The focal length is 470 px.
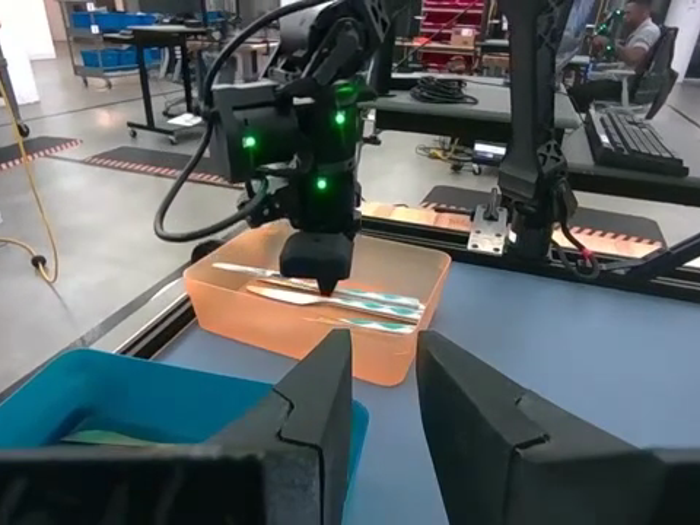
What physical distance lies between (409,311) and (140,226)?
2719 millimetres

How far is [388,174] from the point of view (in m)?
3.733

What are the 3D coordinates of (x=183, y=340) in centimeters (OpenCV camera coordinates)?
(-18.0, 8.4, 50.4)

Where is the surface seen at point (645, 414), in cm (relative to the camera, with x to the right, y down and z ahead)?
(27.1, 14.0, 43.3)

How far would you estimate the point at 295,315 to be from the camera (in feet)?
1.508

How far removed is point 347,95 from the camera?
39.7cm

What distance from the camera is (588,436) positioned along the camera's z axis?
6.1 centimetres

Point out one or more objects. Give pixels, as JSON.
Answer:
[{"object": "desk", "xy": [508, 120]}]

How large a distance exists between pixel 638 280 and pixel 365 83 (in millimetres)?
460

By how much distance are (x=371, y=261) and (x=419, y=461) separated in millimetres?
284

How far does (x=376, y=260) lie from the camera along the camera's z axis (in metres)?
0.608

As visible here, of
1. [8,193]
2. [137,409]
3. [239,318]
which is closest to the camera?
[137,409]

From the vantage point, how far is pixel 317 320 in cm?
45.2

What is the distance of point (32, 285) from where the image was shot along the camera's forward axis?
2294 mm

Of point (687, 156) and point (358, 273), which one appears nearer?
point (358, 273)

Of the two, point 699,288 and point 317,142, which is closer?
point 317,142

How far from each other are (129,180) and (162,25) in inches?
67.90

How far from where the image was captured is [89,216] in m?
3.021
